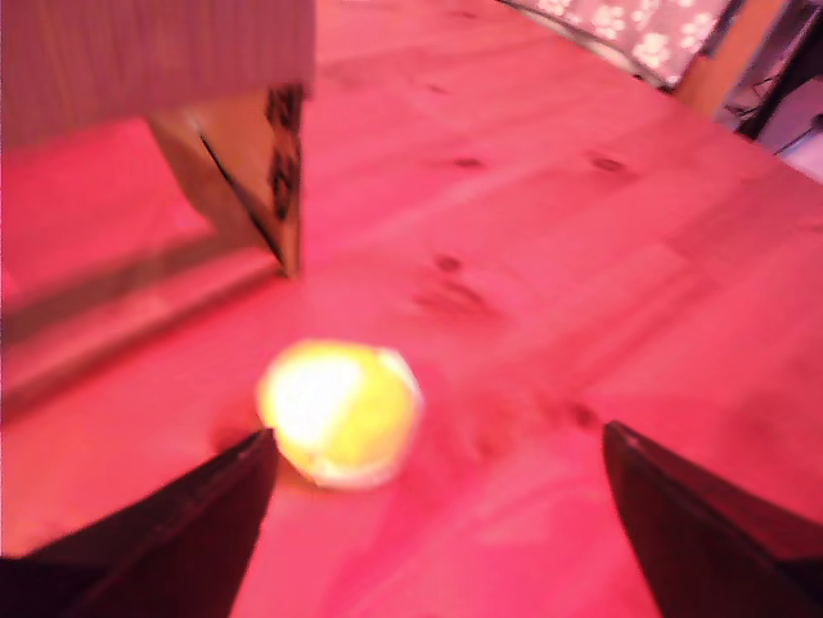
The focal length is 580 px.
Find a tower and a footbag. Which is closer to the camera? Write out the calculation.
Tower: pixel (142, 65), depth ~ 18.3 cm
Footbag: pixel (341, 412), depth ~ 21.5 cm
Comparison: 18.3 < 21.5
Closer to the camera: tower
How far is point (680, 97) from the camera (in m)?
0.569
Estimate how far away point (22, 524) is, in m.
0.204
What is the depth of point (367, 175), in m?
0.379
